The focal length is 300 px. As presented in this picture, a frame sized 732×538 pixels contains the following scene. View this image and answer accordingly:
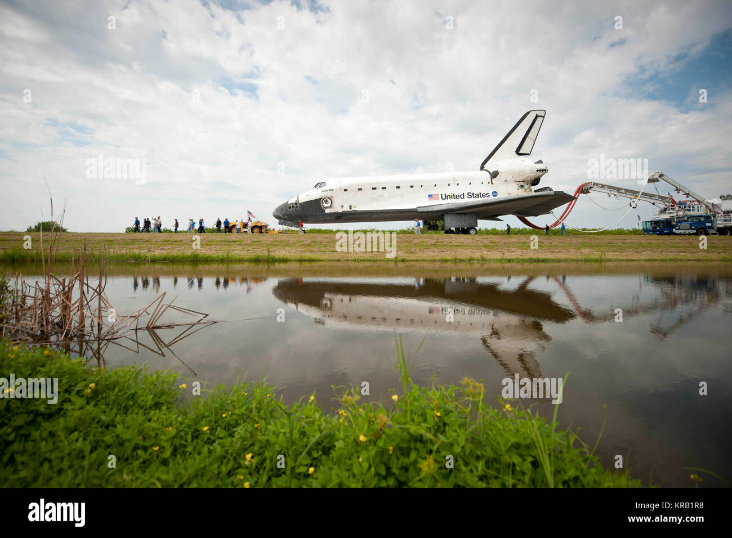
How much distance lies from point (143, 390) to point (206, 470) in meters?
1.57

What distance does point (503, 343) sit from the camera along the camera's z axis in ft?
16.2

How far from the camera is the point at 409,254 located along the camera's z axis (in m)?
18.5

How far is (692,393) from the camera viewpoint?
3.36 metres

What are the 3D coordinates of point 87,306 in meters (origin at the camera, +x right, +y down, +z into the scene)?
(-4.55, 0.61, 4.98)

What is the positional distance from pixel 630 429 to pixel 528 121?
88.7 feet

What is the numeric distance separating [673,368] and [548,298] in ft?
15.0

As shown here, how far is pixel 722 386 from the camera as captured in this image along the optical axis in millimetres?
3508

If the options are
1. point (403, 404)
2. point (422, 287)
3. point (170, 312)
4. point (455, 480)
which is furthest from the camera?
point (422, 287)

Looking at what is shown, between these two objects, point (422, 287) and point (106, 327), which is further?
point (422, 287)

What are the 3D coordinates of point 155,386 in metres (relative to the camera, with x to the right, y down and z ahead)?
(-2.24, 1.26, 3.24)

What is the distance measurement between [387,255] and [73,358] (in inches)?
604

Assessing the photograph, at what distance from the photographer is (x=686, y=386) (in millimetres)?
3520

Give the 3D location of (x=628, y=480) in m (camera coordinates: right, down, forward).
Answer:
(1.74, 1.41, 2.02)

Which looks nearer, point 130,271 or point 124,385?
point 124,385

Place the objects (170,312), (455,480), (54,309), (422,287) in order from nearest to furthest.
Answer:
(455,480)
(54,309)
(170,312)
(422,287)

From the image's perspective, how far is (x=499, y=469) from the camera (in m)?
1.95

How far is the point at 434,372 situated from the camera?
3795 millimetres

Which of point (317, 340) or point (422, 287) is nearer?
point (317, 340)

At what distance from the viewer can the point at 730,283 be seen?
442 inches

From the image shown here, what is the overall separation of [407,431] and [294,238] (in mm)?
20065

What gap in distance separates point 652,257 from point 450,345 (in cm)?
2277

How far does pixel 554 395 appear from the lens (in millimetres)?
3285
